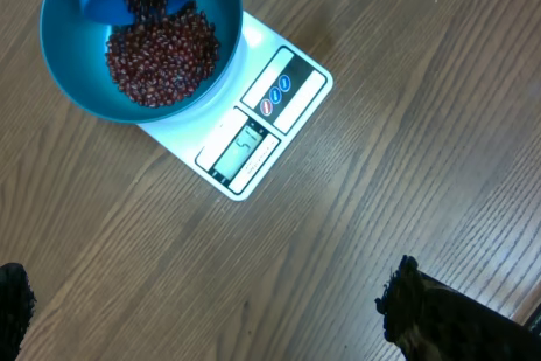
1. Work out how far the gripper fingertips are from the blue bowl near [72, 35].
The gap between the jaw tips and the blue bowl near [72, 35] is about 12.0 inches.
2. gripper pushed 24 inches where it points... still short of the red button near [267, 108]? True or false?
false
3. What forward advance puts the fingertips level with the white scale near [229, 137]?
The forward offset of the white scale near [229, 137] from the gripper's fingertips along the tool axis is 10.3 inches.
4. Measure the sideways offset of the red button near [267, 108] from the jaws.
Taken left-right from the claw, the red button near [267, 108] is located 1.9 inches right.
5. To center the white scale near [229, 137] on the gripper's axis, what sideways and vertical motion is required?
To center the white scale near [229, 137] on the tool axis, the gripper moves 0.5 inches right and 3.0 inches down.
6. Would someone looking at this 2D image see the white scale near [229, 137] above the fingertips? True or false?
True.
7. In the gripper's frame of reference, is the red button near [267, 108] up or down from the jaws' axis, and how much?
The up/down move of the end effector in its own frame that lines it up with the red button near [267, 108] is 1.9 inches down.
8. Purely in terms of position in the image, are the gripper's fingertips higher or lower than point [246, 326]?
In the image, the gripper's fingertips appear higher than point [246, 326].
